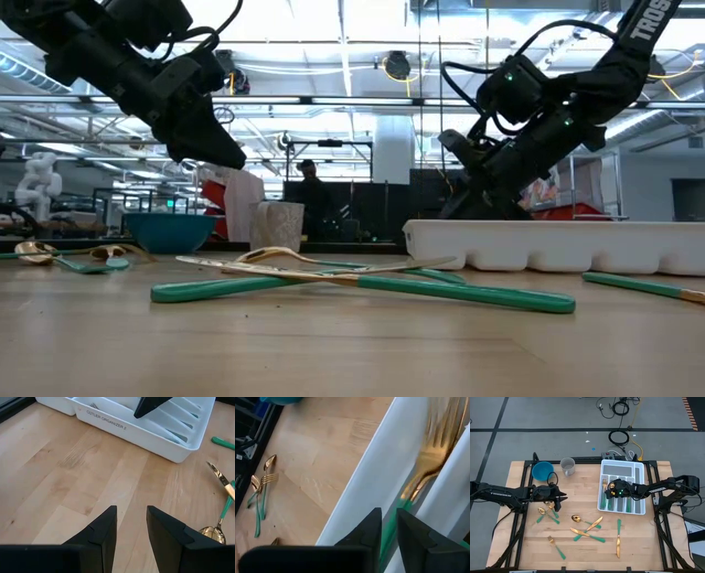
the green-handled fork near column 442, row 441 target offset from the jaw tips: 0.048 metres to the right, 0.044 metres up, 0.047 metres forward.
